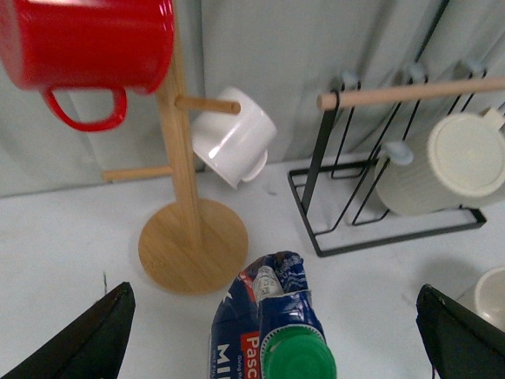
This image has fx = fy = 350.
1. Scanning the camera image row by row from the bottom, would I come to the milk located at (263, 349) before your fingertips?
Yes.
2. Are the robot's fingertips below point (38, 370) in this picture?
No.
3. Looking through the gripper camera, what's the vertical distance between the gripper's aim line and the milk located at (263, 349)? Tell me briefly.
Estimate: 0.056 metres down.
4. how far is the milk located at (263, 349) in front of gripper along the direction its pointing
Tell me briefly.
About 0.023 metres.
